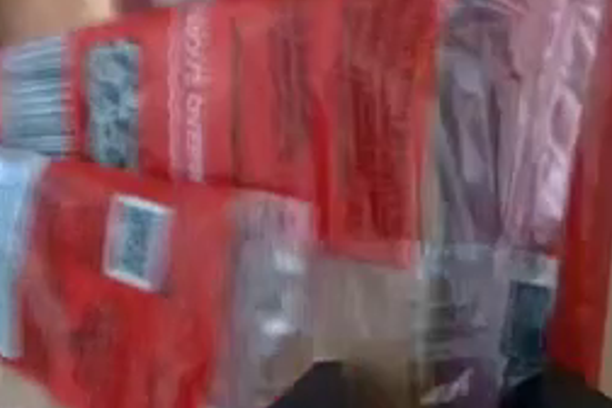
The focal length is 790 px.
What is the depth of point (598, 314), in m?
0.109
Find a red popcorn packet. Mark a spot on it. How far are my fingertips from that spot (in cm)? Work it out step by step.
Where the fingertips would meet: pixel (443, 389), depth: about 10.9 cm
Red popcorn packet: pixel (115, 278), depth: about 13.3 cm
Forward = object depth - fingertip depth = 13.3 - 10.9 = 2.4 cm
Right of the fingertips: about -5.3 cm
Down from the fingertips: about -1.5 cm
Total distance = sqrt(forward^2 + right^2 + down^2) = sqrt(2.4^2 + (-5.3)^2 + (-1.5)^2) = 6.0 cm
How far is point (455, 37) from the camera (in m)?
0.096
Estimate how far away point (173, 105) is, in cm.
13.0
